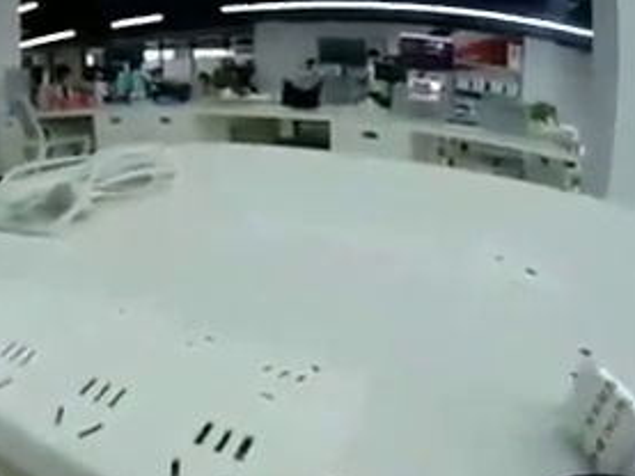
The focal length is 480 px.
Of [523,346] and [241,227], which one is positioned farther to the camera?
[241,227]

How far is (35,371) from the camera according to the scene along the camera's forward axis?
0.149 m

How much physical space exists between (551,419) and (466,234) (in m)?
0.303

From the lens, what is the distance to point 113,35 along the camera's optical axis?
469.6 centimetres

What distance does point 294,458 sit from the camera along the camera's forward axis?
0.421 feet

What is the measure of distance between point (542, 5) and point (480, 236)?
477.8 cm

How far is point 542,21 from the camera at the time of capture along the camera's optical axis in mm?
4094

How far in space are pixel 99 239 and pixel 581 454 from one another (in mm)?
381

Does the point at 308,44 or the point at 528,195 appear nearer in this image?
the point at 528,195

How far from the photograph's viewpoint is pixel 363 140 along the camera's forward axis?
93.01 inches

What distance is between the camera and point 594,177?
267.4 centimetres

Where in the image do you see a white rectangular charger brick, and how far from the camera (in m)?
[613,417], 0.149 m

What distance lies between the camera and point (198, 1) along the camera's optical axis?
4.665m

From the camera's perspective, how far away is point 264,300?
0.287m

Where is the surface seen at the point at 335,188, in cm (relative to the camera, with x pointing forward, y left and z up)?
(64.9, -2.6, 6.6)

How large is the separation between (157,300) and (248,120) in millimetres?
2752

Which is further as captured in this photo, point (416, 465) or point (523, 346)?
point (523, 346)

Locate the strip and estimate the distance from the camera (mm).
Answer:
(120,413), 136 mm

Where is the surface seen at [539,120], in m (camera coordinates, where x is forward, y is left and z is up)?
(3.882, -1.990, 1.062)
